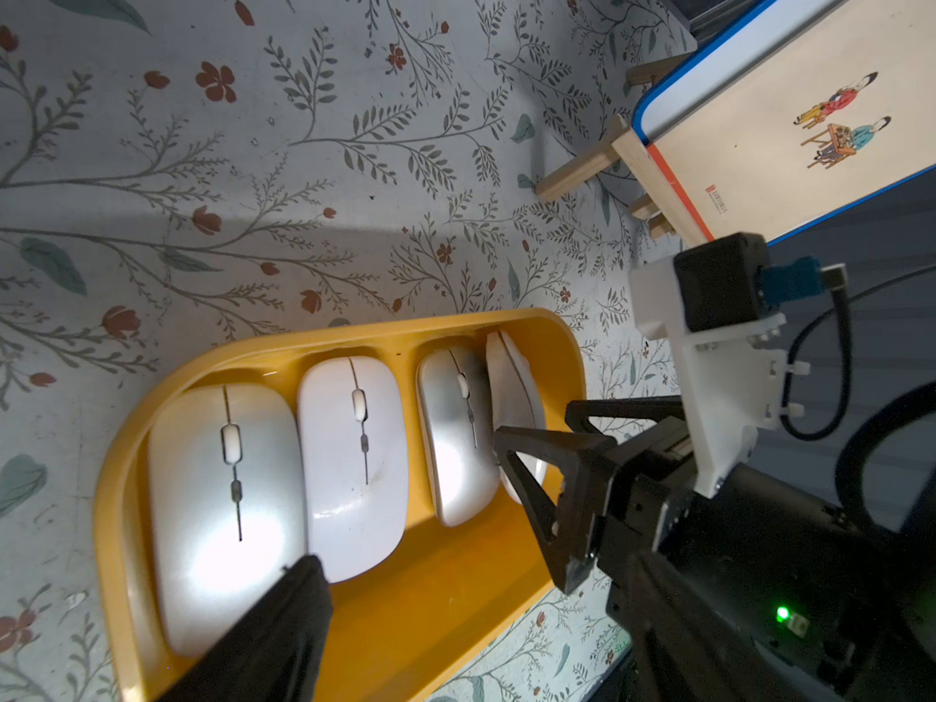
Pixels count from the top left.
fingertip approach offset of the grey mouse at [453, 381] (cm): 15
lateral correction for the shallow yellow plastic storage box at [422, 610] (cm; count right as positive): -3
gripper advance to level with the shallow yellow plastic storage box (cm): 7
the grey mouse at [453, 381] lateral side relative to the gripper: left
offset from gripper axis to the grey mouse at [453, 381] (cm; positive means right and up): [-1, -4]
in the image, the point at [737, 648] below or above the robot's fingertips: below
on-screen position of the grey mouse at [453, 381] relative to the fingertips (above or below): above
